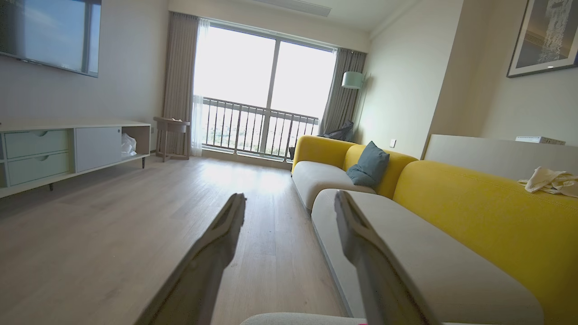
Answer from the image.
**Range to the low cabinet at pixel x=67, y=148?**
145 centimeters.

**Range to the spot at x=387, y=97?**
265 centimeters.

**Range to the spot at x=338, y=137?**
341 centimeters.

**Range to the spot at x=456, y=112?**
186 centimeters.

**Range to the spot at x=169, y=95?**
321 centimeters.

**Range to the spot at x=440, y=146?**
169 centimeters.

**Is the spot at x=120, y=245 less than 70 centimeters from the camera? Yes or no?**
No.

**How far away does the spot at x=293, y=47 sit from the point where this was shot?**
355 centimeters.

